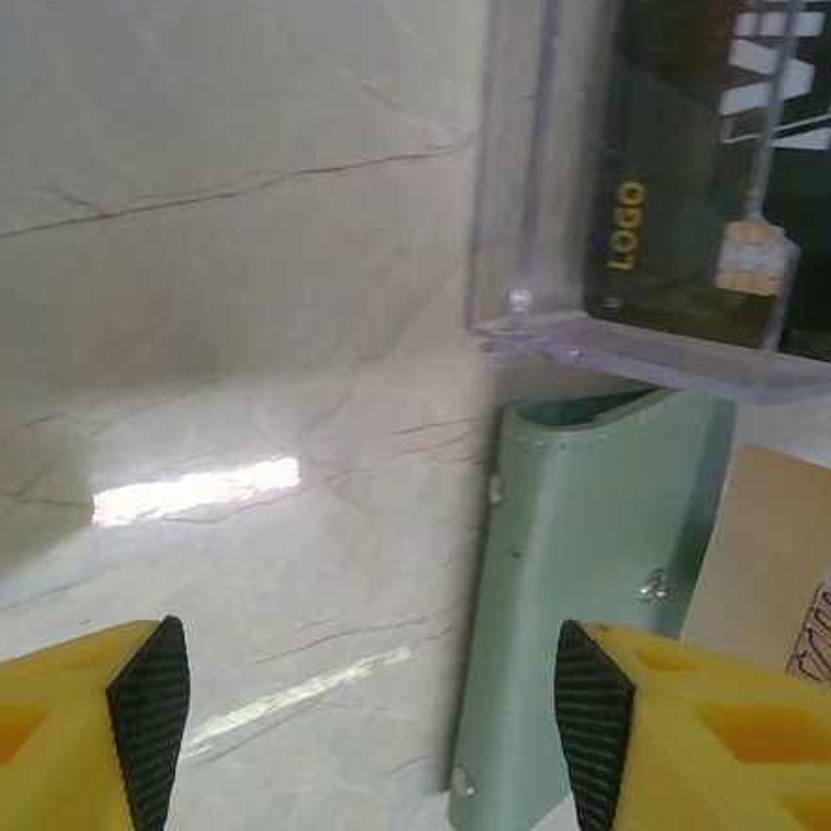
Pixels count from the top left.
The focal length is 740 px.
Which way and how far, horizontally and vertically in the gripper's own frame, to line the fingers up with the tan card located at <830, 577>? right: 9.4 cm and down: 2.9 cm
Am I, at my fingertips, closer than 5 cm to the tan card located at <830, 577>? no
